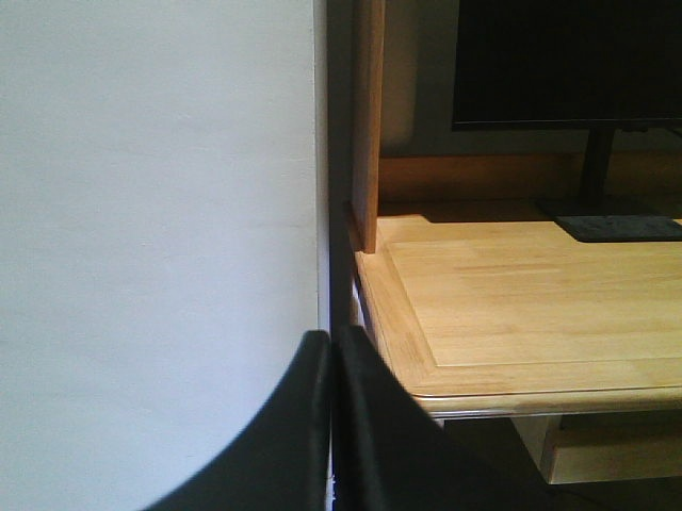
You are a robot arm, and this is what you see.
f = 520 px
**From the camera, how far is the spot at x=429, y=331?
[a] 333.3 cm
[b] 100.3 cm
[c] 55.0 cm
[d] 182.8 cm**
[c]

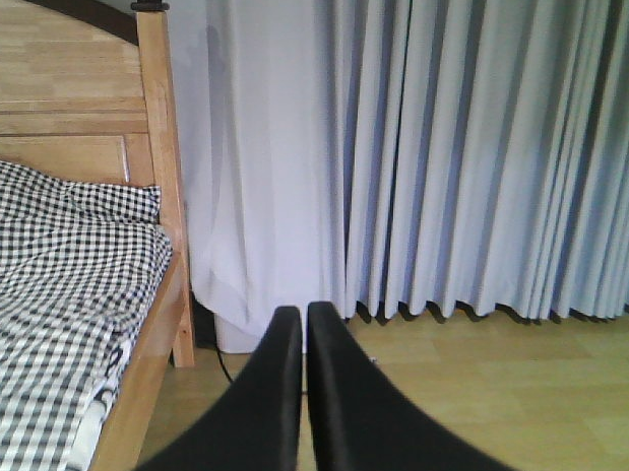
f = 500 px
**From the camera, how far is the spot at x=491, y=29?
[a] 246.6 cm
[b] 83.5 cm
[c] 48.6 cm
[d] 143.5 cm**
[d]

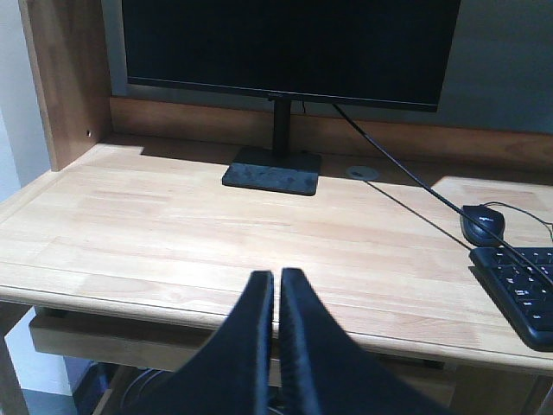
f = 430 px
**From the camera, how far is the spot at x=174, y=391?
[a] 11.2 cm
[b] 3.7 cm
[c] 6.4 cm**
[c]

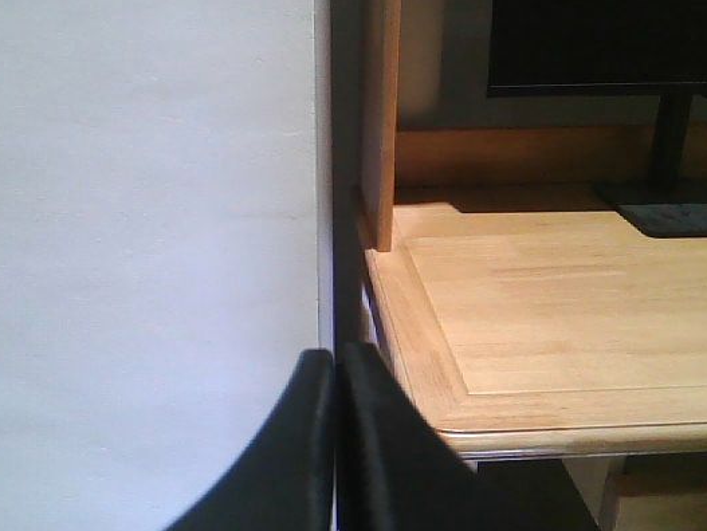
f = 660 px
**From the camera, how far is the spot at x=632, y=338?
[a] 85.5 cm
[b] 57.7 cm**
[b]

